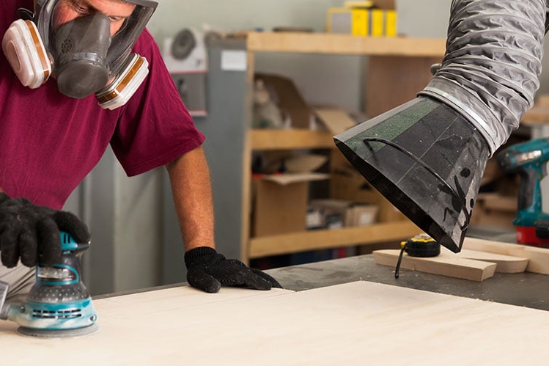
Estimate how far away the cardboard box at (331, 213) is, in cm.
468.8
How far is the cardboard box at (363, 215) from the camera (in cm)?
468.4
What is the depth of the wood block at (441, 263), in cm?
207.6
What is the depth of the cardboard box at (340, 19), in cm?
448.4
